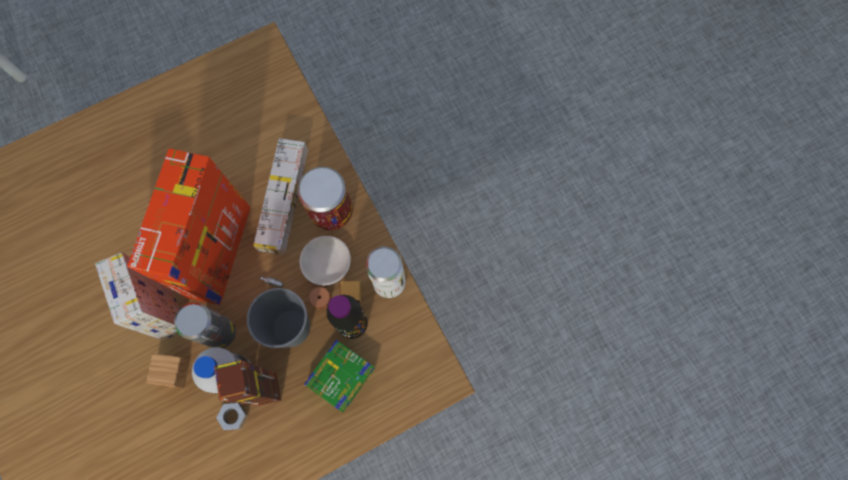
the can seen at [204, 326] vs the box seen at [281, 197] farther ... The box.
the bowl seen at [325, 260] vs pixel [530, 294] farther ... Pixel [530, 294].
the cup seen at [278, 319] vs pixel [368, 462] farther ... Pixel [368, 462].
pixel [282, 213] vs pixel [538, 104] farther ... Pixel [538, 104].
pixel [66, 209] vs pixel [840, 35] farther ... Pixel [840, 35].
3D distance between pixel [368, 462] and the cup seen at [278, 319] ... 66.9 cm.
